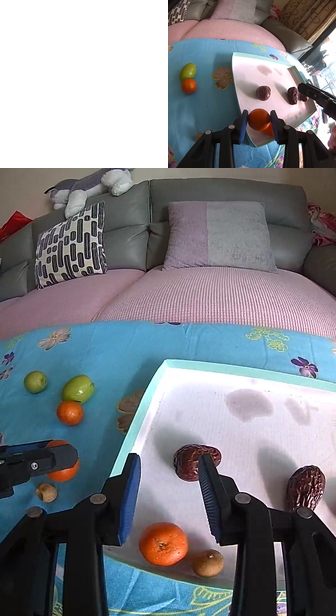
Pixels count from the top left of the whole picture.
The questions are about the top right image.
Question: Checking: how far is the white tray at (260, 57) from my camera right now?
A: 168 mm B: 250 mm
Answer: B

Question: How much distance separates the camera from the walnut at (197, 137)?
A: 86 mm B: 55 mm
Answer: A

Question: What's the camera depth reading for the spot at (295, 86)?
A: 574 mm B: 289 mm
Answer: B

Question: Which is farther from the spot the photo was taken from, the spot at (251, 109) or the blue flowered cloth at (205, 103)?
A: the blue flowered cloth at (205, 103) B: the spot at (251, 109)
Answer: B

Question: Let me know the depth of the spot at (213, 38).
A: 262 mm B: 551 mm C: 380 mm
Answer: A

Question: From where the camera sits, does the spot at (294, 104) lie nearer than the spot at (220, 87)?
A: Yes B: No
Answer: B

